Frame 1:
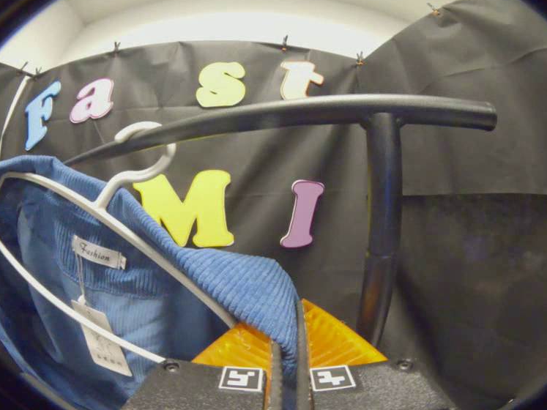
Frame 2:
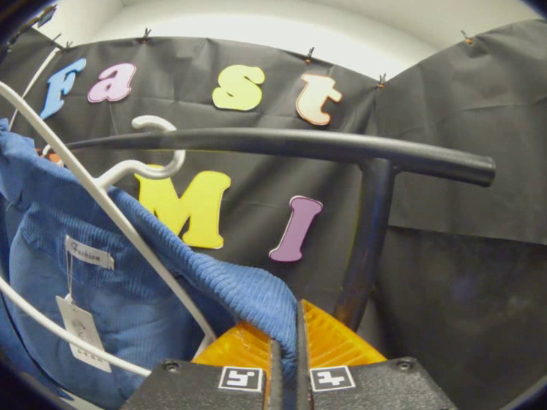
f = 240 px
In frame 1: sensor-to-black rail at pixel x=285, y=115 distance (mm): 143
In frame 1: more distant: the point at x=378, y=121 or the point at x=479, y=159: point at x=479, y=159
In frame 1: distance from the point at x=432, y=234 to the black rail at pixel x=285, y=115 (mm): 671
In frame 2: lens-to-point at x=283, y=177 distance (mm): 850
